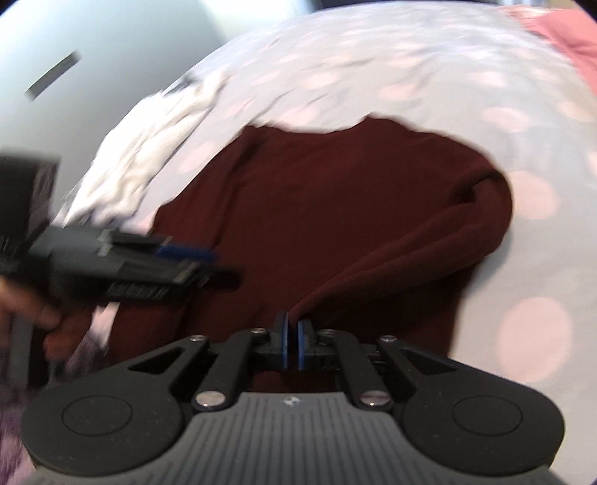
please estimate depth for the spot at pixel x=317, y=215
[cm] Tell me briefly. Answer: Close to 27.6 centimetres.
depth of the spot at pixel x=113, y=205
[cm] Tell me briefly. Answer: 43.4 centimetres, roughly.
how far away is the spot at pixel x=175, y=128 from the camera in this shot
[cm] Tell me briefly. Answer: Estimated at 49.2 centimetres.
